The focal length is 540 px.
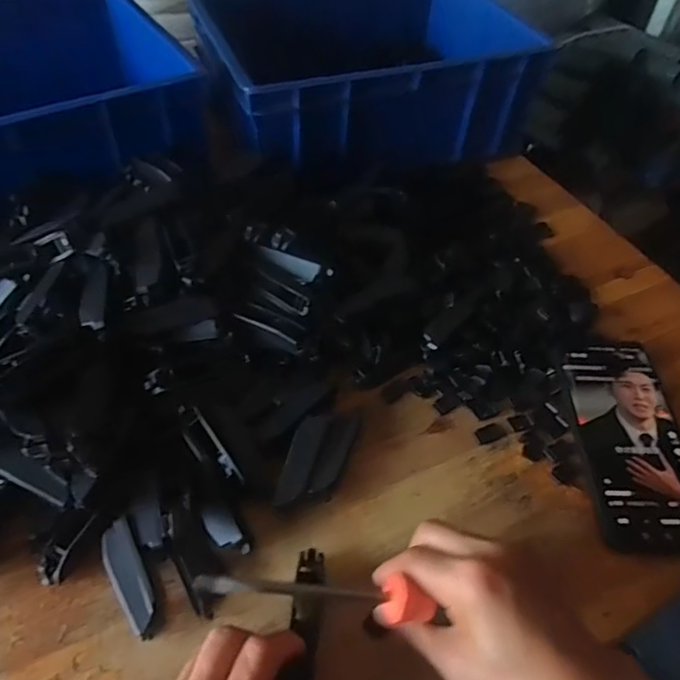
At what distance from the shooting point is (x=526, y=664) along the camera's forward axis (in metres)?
0.247

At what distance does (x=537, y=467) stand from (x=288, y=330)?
8.02 inches

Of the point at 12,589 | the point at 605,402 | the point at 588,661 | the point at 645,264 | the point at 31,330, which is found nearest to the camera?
the point at 588,661

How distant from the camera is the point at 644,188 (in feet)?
3.378

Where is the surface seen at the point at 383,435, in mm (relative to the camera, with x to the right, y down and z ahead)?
(32, 71, 403)

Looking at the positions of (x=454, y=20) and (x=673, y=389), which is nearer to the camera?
(x=673, y=389)

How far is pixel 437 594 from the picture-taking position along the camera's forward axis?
0.272 metres

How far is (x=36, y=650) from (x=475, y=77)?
58.4cm

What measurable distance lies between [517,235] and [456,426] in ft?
0.768

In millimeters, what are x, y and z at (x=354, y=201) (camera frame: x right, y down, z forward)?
(13, -122, 476)

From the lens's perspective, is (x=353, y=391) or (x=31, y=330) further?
(x=353, y=391)

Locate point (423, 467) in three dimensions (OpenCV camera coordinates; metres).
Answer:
(0.060, 0.092, 0.390)

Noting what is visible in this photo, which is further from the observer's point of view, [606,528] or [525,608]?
[606,528]

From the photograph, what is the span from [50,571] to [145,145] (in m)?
0.353

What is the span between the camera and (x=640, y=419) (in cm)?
39.9

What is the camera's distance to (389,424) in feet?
1.342

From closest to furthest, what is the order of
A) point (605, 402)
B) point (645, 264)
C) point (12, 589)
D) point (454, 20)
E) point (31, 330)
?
point (12, 589), point (31, 330), point (605, 402), point (645, 264), point (454, 20)

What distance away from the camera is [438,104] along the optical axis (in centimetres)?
54.7

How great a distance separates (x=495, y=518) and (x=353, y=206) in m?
0.275

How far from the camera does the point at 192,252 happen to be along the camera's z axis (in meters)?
0.380

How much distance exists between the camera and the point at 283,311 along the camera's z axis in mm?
401

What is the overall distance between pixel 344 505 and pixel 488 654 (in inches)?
5.33

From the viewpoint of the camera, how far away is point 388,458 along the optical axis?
1.290 ft
